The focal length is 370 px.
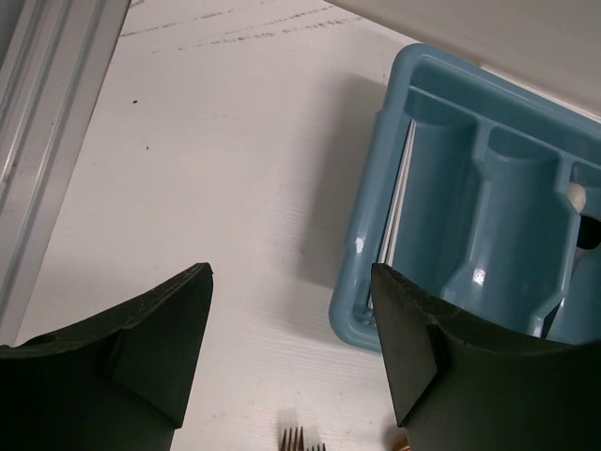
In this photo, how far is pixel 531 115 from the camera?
1.300ft

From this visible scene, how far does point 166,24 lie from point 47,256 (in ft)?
0.885

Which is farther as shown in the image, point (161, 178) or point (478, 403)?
point (161, 178)

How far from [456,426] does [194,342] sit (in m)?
0.088

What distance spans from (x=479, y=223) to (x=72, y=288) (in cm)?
41.3

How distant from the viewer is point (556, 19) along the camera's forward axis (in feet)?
1.292

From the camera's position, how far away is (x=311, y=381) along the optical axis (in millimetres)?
403

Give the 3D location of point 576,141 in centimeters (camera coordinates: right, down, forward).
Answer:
(31.5, -10.3, 41.9)

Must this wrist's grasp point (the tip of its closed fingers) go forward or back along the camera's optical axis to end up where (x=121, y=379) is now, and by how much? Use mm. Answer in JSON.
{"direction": "back", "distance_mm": 73}

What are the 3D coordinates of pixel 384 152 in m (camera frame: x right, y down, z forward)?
(0.075, -0.073, 0.341)

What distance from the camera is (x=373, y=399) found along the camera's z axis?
41.8 cm

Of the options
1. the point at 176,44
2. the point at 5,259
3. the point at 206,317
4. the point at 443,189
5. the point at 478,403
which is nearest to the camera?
the point at 478,403

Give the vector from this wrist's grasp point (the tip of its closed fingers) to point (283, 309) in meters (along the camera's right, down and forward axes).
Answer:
(-0.016, 0.070, 0.252)

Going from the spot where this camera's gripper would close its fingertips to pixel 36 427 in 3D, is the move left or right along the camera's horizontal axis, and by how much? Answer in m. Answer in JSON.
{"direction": "left", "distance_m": 0.036}

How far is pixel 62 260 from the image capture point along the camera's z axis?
1.162 ft

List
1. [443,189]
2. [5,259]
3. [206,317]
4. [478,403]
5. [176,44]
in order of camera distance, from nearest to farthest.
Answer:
[478,403], [206,317], [5,259], [176,44], [443,189]

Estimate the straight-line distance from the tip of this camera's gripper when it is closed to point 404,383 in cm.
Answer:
6.5

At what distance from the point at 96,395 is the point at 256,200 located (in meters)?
0.342

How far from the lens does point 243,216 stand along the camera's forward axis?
399 mm

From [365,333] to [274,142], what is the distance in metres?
0.227

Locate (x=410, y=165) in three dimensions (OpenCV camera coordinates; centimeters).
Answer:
(13.0, -7.9, 44.5)

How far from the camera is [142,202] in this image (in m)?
0.376

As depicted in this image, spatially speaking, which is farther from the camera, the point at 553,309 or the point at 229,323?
the point at 553,309

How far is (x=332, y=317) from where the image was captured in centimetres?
32.1

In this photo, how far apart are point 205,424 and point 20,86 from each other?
1.271ft

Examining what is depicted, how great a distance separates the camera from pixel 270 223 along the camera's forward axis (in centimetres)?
40.5

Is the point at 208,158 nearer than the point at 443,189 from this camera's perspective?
Yes
